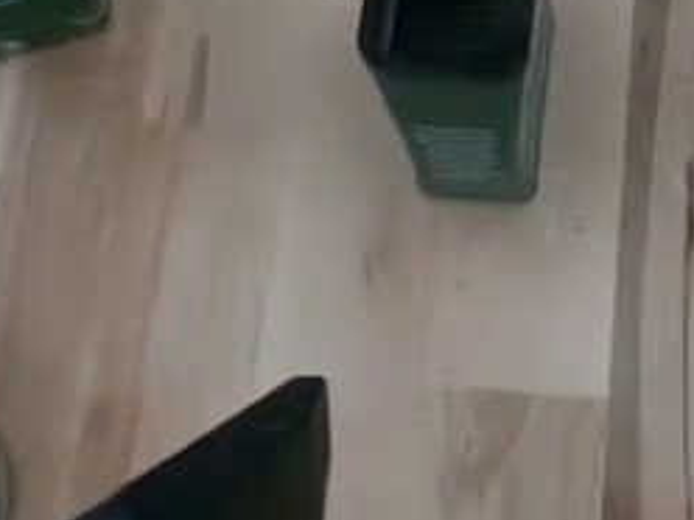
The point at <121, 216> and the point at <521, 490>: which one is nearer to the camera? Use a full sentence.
Between the point at <121, 216> and the point at <521, 490>, the one closer to the camera is the point at <521, 490>.

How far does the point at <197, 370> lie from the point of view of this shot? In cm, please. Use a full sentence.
Measured from the camera, the point at <197, 370> is 24.2 cm away.

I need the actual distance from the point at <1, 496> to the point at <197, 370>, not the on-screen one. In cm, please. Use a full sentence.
A straight line from the point at <1, 496> to the point at <197, 370> would be 5.8 cm long.

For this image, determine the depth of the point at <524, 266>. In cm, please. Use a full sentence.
Looking through the camera, the point at <524, 266> is about 22.9 cm away.

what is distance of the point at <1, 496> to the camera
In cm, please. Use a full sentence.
The distance from the camera to the point at <1, 496> is 24.2 cm.

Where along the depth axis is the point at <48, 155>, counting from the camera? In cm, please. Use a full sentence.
The camera's distance to the point at <48, 155> comes out to 26.7 cm.

